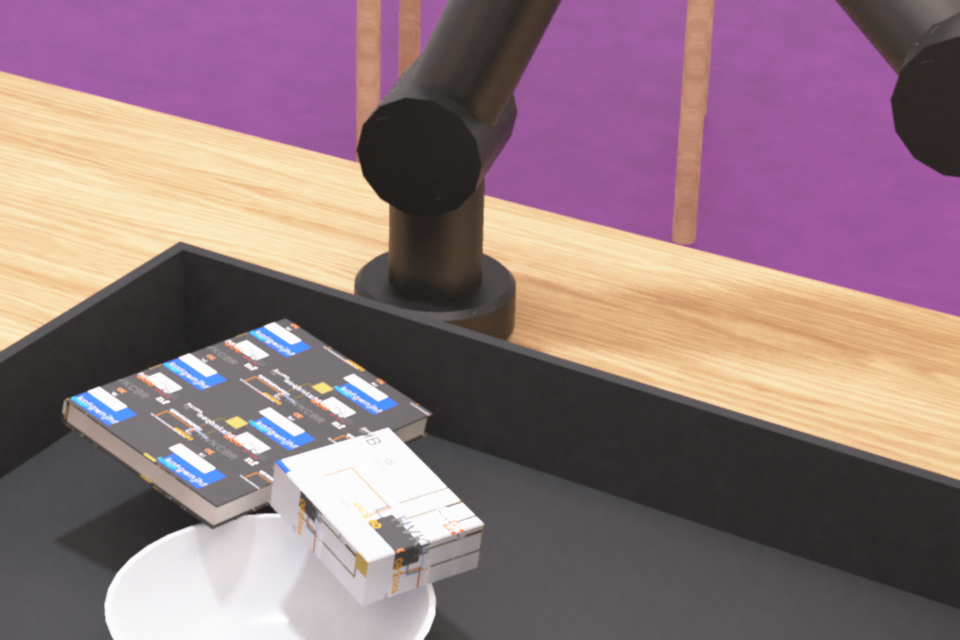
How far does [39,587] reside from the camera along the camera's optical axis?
143.1cm

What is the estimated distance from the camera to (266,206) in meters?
1.856

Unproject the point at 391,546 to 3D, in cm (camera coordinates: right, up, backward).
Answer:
(-4.4, -11.2, -133.7)

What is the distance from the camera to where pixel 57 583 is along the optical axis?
1435 mm

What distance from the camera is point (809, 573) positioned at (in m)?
1.462

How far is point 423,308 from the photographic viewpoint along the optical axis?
1.654 meters

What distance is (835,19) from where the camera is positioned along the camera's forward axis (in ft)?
12.697

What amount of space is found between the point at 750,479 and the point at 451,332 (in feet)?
0.638

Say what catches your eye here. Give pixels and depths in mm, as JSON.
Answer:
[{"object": "box", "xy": [376, 516], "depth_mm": 1355}]

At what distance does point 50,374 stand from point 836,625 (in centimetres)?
46.6

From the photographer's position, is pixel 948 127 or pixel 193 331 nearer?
pixel 948 127

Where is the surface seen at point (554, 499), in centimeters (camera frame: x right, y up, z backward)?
(4.2, -10.1, -152.3)

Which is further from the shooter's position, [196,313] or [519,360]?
[196,313]

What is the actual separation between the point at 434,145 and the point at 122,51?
2.160 m

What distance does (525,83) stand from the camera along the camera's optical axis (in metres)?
3.634

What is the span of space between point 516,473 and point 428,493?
17.6 cm

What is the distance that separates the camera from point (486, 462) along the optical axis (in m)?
1.556

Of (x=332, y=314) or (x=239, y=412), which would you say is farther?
(x=332, y=314)
